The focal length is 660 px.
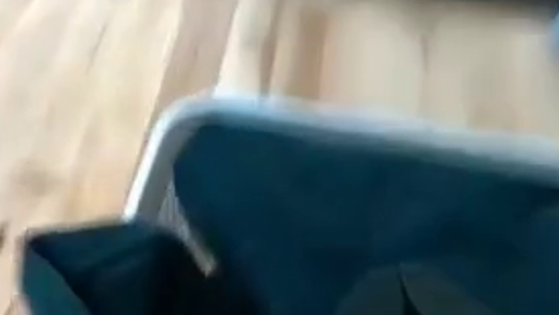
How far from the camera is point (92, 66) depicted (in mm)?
581

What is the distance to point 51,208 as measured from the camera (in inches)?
18.98

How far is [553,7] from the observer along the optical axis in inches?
28.46

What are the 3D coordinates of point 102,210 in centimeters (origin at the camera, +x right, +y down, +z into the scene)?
(-12.6, 3.8, 48.6)

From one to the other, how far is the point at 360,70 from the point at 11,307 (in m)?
0.36

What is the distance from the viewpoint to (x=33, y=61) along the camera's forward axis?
575mm

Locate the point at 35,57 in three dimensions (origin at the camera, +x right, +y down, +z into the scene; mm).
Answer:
(-204, -84, 579)

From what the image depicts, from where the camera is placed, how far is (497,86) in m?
0.63

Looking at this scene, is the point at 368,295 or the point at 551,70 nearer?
the point at 368,295

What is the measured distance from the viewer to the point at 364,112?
0.58m

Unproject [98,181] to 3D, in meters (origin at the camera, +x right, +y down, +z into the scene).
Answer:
(-0.133, 0.019, 0.502)

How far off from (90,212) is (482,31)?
44.1 cm

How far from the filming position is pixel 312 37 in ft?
2.11

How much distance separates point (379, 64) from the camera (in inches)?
24.83

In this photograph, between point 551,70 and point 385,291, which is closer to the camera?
point 385,291

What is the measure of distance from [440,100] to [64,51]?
0.34m

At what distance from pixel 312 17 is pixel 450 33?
0.15m

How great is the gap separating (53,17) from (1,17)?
4.3cm

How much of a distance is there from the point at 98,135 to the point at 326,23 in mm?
256

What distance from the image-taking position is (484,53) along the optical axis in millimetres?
662
